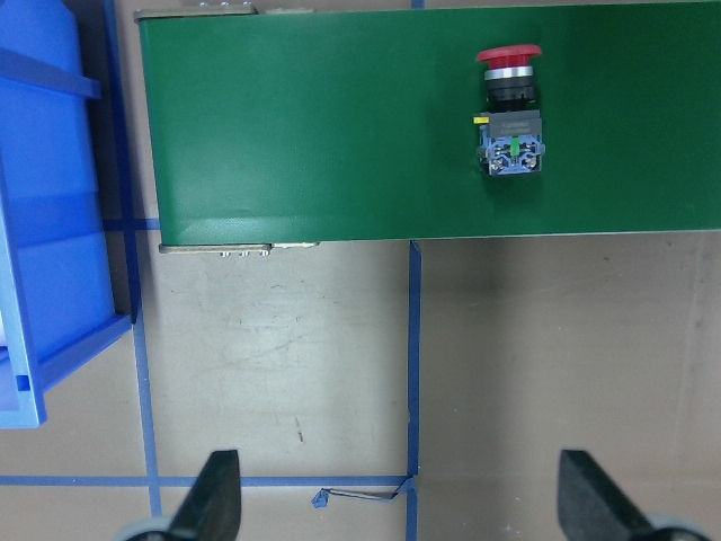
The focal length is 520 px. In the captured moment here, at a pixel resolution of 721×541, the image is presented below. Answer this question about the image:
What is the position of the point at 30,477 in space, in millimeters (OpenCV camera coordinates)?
(-309, 190, 482)

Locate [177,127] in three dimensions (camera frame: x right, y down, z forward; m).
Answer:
(-0.125, -0.098, 0.352)

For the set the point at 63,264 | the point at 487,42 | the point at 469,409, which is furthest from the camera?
the point at 469,409

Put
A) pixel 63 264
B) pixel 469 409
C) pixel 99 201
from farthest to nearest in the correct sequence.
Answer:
1. pixel 469 409
2. pixel 99 201
3. pixel 63 264

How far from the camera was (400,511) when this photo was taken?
48.6 cm

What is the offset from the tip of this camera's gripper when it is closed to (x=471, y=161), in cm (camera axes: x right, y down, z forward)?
(6.1, -13.3, 19.5)

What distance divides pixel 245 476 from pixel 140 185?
27.4 cm

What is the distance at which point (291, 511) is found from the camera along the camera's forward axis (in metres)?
0.49

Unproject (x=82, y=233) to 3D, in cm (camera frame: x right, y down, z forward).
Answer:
(-21.4, -3.0, 39.9)

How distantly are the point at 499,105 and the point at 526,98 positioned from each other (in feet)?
0.06

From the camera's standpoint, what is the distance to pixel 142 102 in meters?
0.41

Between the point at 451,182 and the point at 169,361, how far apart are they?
0.944ft

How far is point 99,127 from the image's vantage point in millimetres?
419

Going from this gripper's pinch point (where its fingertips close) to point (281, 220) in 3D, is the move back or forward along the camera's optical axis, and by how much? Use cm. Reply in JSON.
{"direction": "forward", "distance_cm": 20.3}

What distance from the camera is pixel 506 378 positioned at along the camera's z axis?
1.506ft

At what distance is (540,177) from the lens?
0.36 metres

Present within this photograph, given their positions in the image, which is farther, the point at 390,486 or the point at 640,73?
the point at 390,486

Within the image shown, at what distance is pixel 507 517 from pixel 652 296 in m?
0.24

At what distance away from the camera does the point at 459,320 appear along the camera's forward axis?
1.473 ft

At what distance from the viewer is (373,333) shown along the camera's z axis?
45.2 centimetres

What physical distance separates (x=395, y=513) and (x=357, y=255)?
0.25 meters

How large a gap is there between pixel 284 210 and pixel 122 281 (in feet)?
0.58

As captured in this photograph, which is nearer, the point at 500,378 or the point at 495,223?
the point at 495,223

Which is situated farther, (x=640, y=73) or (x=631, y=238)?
(x=631, y=238)

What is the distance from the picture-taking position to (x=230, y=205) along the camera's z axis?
1.187ft

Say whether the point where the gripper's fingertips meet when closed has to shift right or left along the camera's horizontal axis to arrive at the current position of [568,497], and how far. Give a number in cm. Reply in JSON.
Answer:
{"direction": "right", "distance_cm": 4.2}

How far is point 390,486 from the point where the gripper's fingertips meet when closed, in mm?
350
